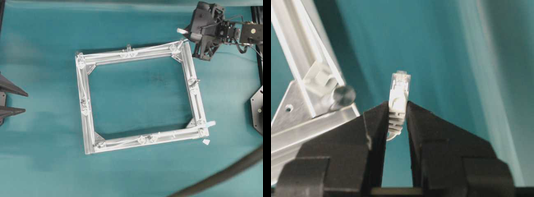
Query: Which one's nearer, the corner pin at pixel 343,96 or the point at 482,143?
A. the point at 482,143
B. the corner pin at pixel 343,96
Result: A
Query: how much further back is the point at 505,70 compared to the point at 314,111
A. 15 cm
B. 9 cm
Result: B
Query: From where this photo was taken, how far away is the point at 437,49?
A. 105 cm
B. 25 cm
C. 12 cm
D. 51 cm
Result: B
Query: In this picture, how far from the camera is the point at 338,82?
A. 18 cm
B. 32 cm
Result: A
Query: What's the camera depth reading for the point at 489,91?
A. 53 cm
B. 26 cm
Result: B
